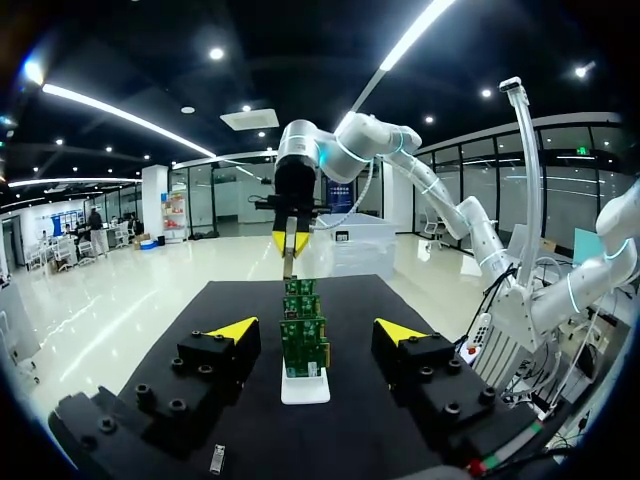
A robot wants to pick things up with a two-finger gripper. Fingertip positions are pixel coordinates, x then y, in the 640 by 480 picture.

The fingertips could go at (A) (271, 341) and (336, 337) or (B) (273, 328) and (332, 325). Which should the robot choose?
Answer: B

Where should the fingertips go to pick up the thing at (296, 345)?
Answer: [[274, 332], [332, 329]]

